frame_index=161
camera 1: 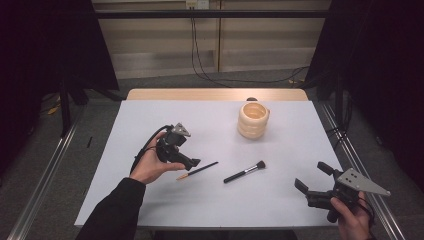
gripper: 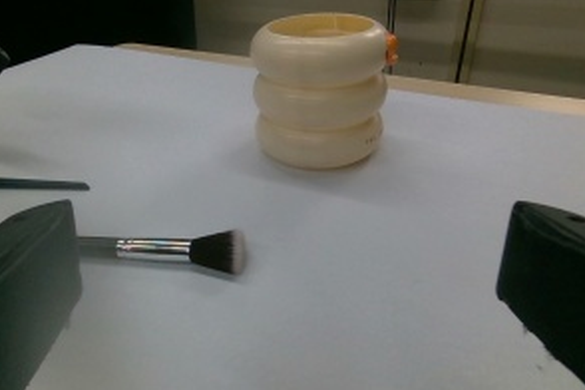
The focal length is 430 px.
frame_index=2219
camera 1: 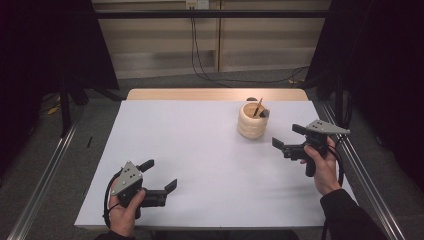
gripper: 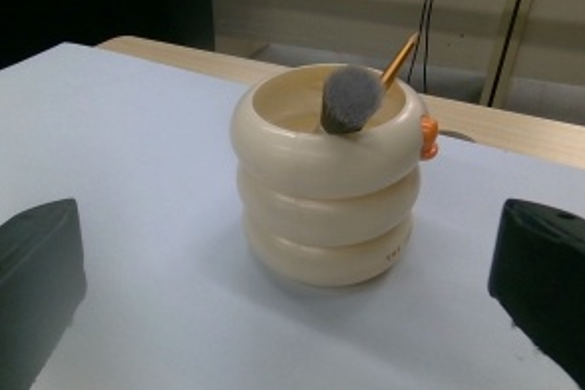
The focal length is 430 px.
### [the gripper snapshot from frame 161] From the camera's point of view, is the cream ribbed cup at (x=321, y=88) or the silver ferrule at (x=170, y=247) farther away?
cream ribbed cup

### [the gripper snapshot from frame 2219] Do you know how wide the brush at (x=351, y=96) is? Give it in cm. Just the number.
2.2

